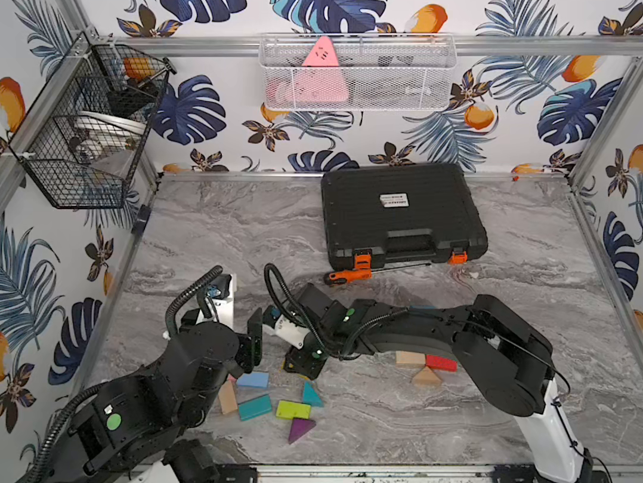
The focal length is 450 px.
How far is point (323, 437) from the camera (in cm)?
82.2
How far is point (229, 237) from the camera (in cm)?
111.6
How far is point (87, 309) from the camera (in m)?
0.980
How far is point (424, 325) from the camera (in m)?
0.593
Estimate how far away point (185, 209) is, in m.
1.166
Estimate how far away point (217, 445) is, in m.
0.815
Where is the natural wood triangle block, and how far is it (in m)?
(423, 378), 0.881 m
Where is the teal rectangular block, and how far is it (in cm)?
(256, 407), 84.7 cm
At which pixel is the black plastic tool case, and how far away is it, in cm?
(379, 214), 108.5 cm
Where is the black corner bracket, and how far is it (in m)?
(145, 210), 1.163 m
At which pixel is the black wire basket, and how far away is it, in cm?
(79, 145), 85.2 cm
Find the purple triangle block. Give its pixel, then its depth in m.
(299, 427), 0.816 m
